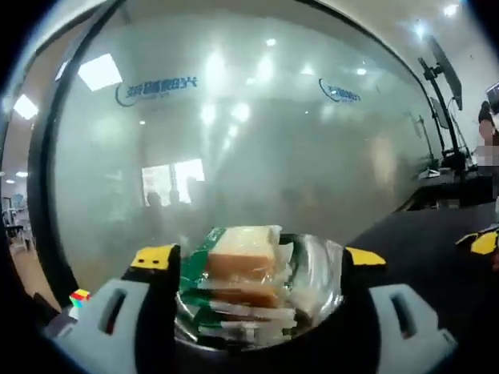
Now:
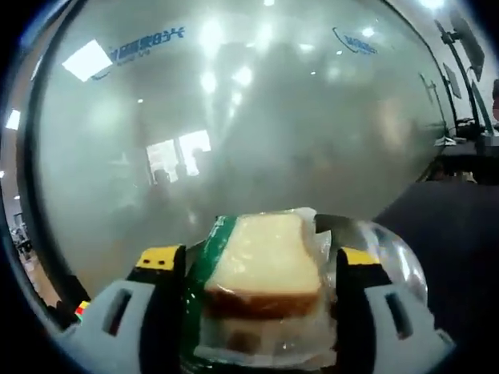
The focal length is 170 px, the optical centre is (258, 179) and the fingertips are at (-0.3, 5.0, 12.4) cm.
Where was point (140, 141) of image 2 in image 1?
[138, 161]
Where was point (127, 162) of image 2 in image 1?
[123, 179]
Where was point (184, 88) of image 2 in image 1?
[185, 118]
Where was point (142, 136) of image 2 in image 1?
[141, 157]
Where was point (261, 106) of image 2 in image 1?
[256, 140]
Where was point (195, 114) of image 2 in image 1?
[192, 142]
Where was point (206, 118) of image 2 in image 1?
[202, 148]
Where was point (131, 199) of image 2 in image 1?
[124, 215]
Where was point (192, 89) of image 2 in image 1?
[192, 120]
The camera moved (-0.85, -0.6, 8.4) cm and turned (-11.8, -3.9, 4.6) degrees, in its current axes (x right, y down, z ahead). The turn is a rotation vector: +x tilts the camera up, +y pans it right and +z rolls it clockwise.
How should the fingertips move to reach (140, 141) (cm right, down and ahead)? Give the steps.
Same point in image 1: (138, 161)
Lens distortion: too large to triangulate
Depth ~ 22.2 cm
Right of the camera ~ -19.2 cm
Down from the camera ~ -6.2 cm
Offset = (right, down, depth) - fingertips = (-19.2, -6.2, 22.2) - (-0.3, 5.0, 12.4) = (-18.9, -11.2, 9.8) cm
Between the fingers? no
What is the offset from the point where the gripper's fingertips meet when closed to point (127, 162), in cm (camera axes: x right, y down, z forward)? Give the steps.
Same point in image 1: (123, 179)
Lens distortion: too large to triangulate
Depth ~ 21.8 cm
Right of the camera ~ -21.6 cm
Down from the camera ~ -2.8 cm
Offset = (right, down, depth) - fingertips = (-21.6, -2.8, 21.8) - (-0.3, 5.0, 12.4) = (-21.3, -7.8, 9.4) cm
Between the fingers? no
